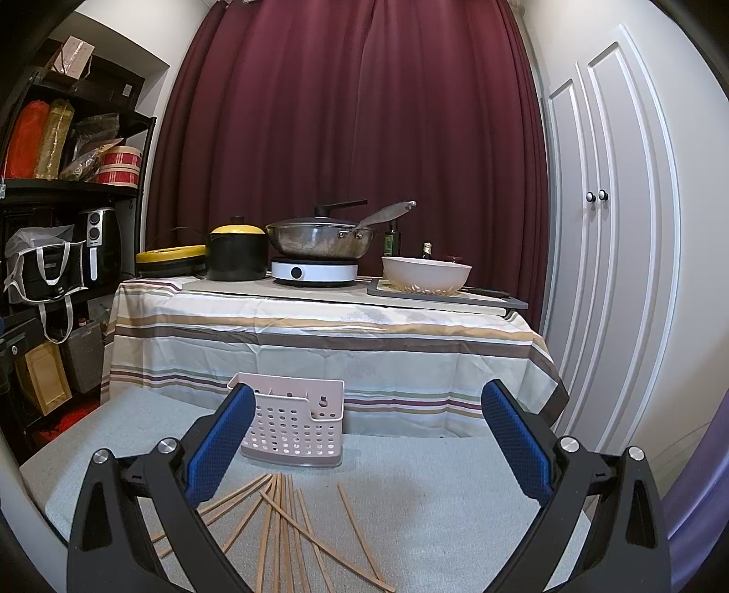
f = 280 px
[INFO] true length of the white bowl (cm): 21.2
[INFO] camera proximity the chopstick seen at (312,538) vs the pale pink perforated utensil caddy: chopstick
[INFO] proximity winner the white burner vs the striped cloth: striped cloth
